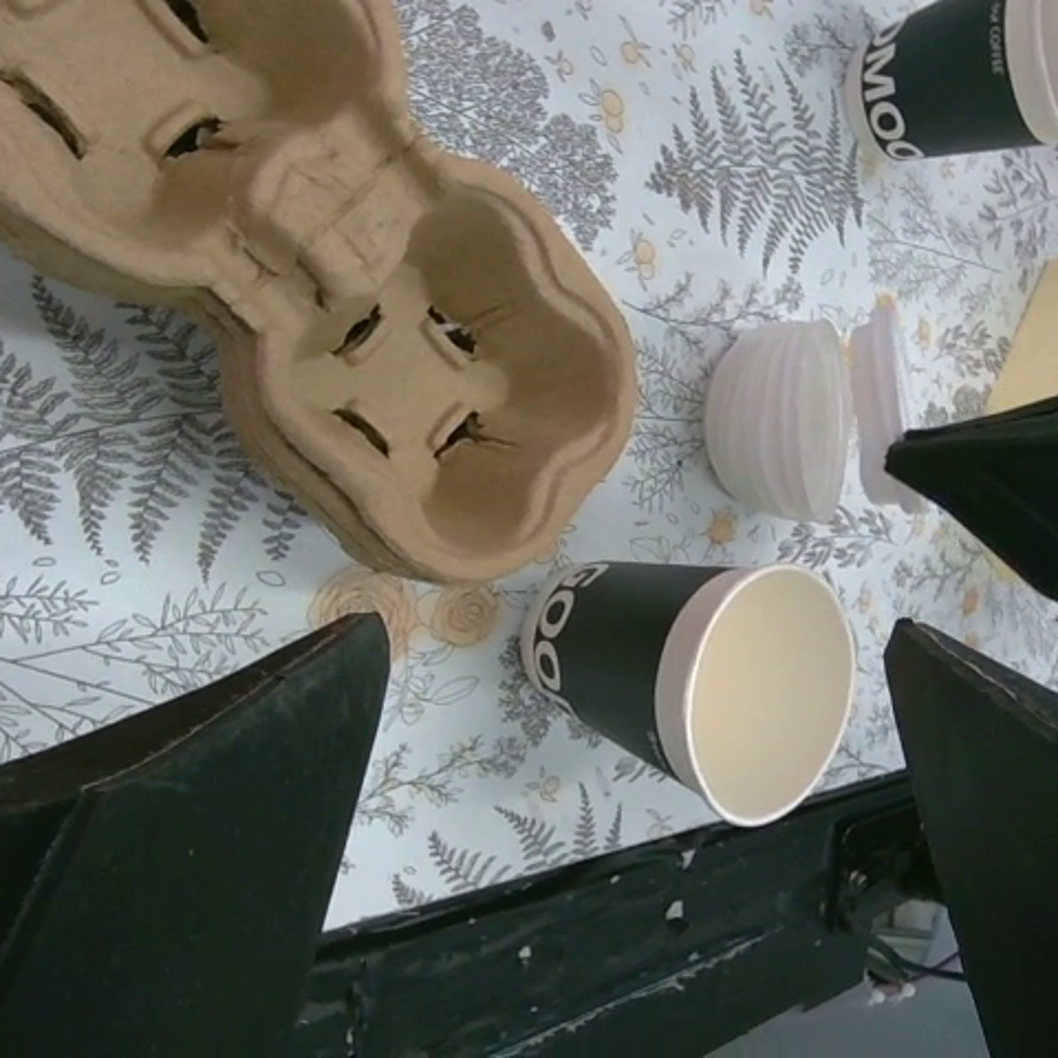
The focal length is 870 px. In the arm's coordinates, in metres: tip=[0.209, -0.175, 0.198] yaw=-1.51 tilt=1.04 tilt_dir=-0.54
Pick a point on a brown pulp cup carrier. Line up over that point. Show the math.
Brown pulp cup carrier: pixel (219, 159)
Going straight down, the gripper lands at: (255, 556)
Gap right in the picture: about -0.025 m
Gap up in the picture: about 0.106 m
Picture right, in the arm's axes = (cos(yaw), sin(yaw)) = (cos(-1.51), sin(-1.51)) = (0.061, -0.998)
Picture up, in the arm's axes = (-sin(yaw), cos(yaw)) = (0.998, 0.061)
Move = gap right * picture right + gap up * picture up = -0.025 * (0.061, -0.998) + 0.106 * (0.998, 0.061) = (0.104, 0.031) m
Goal = tip + move = (0.209, -0.175) + (0.104, 0.031) = (0.313, -0.144) m
Distance to move = sqrt(0.104^2 + 0.031^2) = 0.109 m
Already lined up (within 0.02 m)? 0.109 >= 0.02, so no
